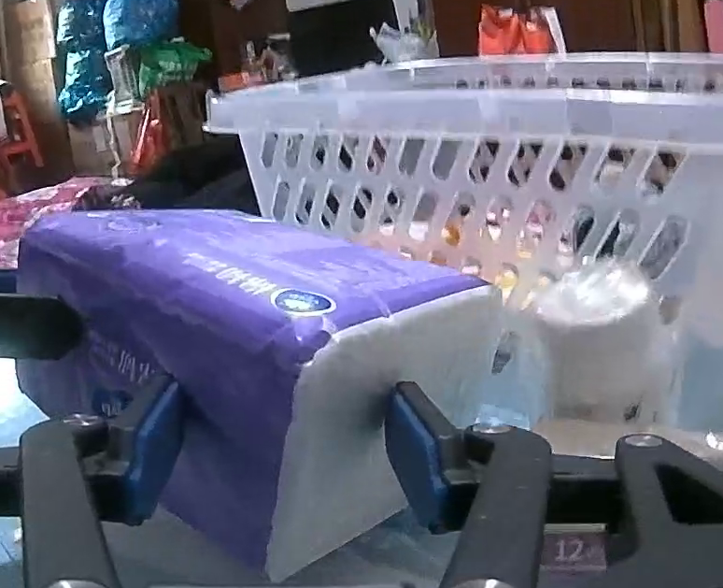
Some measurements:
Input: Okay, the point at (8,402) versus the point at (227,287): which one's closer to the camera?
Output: the point at (227,287)
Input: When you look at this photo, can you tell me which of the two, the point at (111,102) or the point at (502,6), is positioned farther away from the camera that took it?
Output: the point at (111,102)
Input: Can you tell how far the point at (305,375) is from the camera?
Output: 12.9 cm
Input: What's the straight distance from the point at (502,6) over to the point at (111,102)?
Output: 189.2 cm
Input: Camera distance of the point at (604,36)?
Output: 223.3 cm
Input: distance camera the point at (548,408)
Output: 20.9 cm
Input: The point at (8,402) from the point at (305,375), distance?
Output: 26.8 cm
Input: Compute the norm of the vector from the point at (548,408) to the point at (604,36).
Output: 236.5 cm
